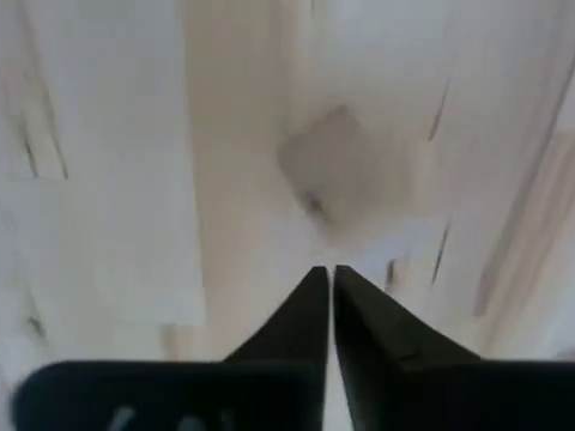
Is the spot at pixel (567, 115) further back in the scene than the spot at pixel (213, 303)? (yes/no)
No
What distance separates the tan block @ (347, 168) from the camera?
14.3 cm
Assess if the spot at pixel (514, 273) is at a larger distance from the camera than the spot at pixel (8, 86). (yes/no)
Yes
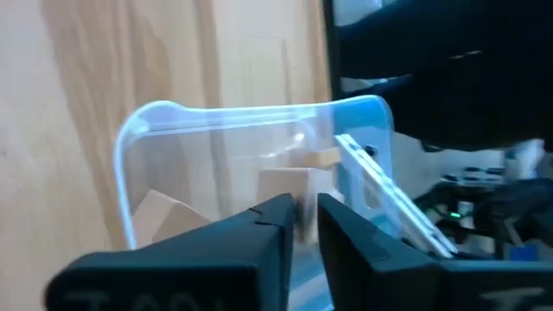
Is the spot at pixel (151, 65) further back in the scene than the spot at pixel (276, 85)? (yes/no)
No
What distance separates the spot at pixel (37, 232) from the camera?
15.5 cm
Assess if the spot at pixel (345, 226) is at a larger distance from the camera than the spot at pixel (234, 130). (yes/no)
No
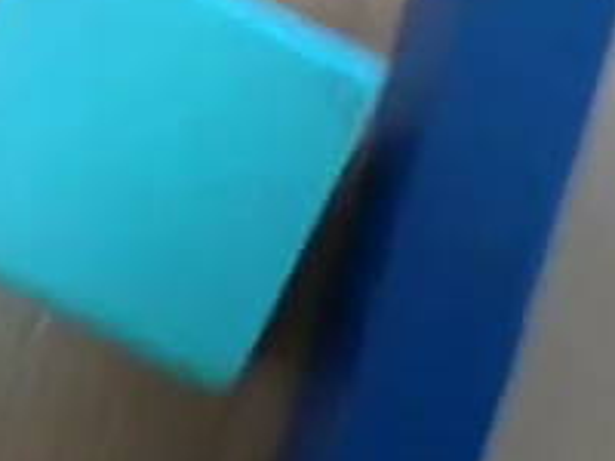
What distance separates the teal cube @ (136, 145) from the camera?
8.0 cm
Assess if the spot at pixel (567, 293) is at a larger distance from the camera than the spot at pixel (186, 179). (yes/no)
Yes
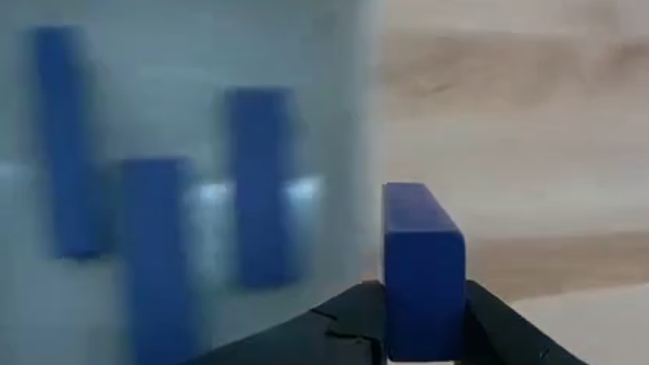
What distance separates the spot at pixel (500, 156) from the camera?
24.2 cm
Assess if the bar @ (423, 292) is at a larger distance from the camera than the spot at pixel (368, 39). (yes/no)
No
